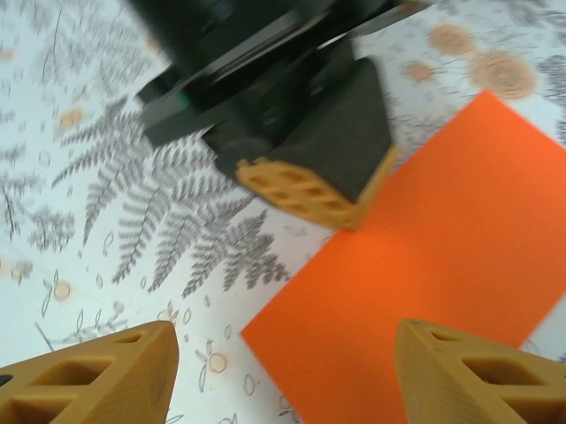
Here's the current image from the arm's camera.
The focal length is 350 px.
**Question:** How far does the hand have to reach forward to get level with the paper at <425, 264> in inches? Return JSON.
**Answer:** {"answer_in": 2.8}

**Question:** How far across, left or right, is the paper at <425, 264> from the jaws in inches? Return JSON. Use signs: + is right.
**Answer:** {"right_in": 2.7}

